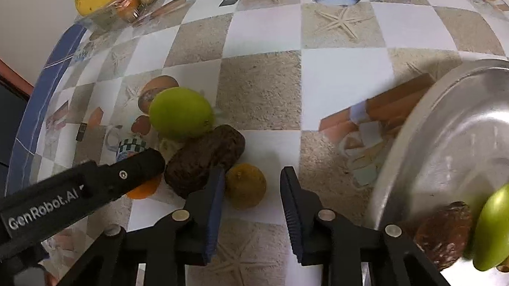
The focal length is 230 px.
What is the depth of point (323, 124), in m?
0.137
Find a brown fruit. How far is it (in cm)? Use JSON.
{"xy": [203, 161], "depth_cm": 12.5}
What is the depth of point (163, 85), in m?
0.196
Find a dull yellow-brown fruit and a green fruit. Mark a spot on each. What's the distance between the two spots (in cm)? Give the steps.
Dull yellow-brown fruit: at (246, 186), depth ≈ 11.5 cm
Green fruit: at (181, 113), depth ≈ 13.7 cm
Difference in the image plane ≈ 5.7 cm
Depth difference = 13.7 - 11.5 = 2.2 cm
Total distance = √(difference in the image plane² + depth difference²) = √(5.7² + 2.2²) = 6.1 cm
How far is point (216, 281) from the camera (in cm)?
11.5
